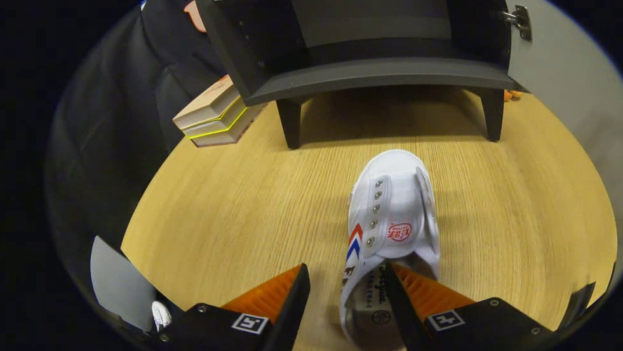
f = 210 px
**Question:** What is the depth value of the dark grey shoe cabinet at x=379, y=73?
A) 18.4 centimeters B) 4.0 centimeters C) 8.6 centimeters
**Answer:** A

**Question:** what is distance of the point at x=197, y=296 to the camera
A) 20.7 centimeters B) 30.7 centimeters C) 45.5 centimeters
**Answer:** A

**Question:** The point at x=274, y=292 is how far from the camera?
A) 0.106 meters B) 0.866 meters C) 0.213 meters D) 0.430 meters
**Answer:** A

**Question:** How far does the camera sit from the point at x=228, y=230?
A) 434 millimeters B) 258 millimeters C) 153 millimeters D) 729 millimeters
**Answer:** B

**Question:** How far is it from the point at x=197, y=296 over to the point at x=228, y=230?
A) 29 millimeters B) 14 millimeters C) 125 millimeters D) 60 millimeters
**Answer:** C

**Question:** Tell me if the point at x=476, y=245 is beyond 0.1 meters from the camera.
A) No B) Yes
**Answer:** B

